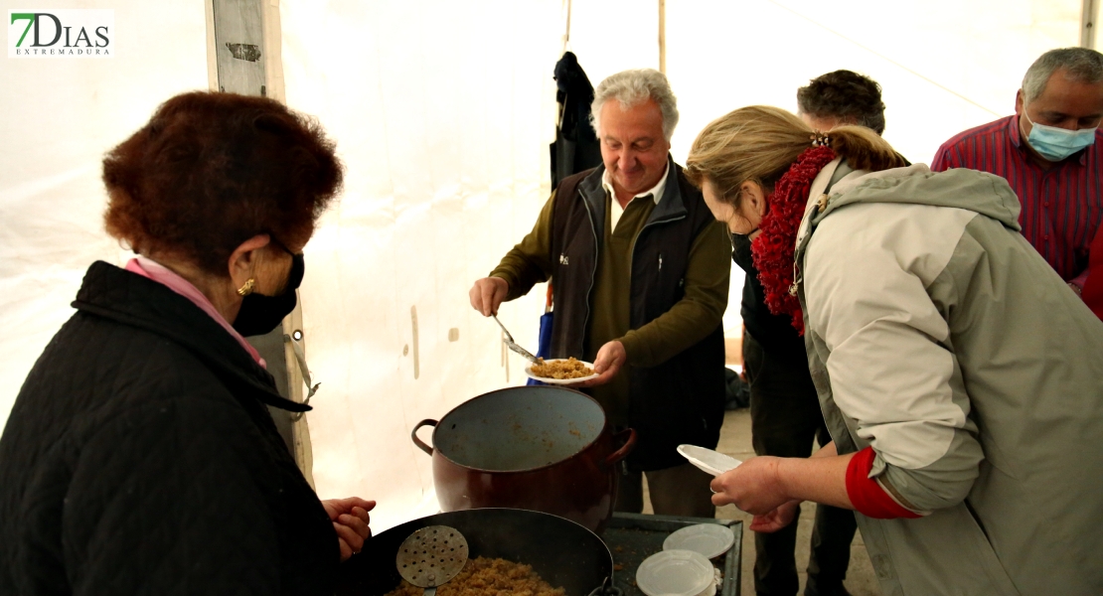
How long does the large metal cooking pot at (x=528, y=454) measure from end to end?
1.5 feet
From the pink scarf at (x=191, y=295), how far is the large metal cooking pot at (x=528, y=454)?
3.3 feet
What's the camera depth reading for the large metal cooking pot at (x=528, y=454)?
7.0 feet
